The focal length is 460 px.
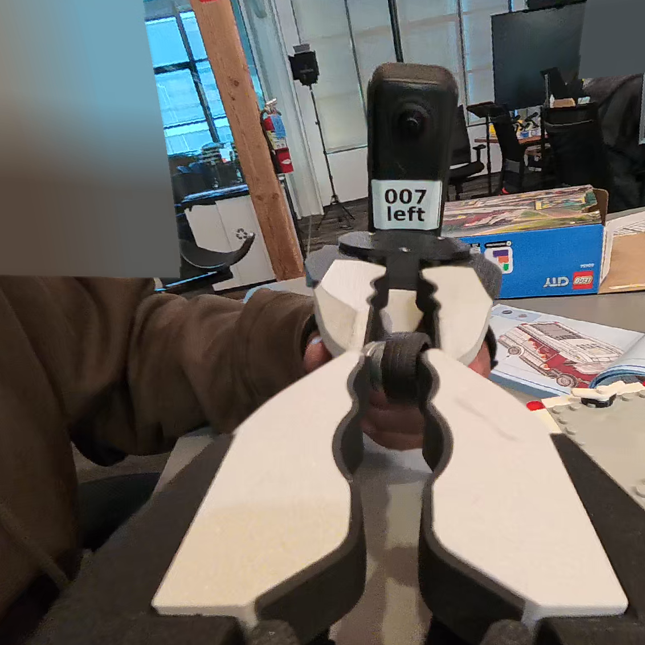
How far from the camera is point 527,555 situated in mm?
61

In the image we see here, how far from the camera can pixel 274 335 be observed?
34.1 centimetres

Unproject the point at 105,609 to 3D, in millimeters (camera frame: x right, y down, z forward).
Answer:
(-29, 40, 64)

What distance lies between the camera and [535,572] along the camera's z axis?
58mm

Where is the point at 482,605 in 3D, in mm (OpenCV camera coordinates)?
(24, 42, 58)

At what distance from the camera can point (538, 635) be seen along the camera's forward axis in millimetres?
52

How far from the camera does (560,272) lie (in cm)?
47.0

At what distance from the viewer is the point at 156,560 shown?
70mm

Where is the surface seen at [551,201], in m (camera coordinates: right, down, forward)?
(0.292, -0.144, 0.556)

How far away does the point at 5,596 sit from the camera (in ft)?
0.794

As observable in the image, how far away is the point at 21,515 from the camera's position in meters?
0.274

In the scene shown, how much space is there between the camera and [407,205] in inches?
10.75
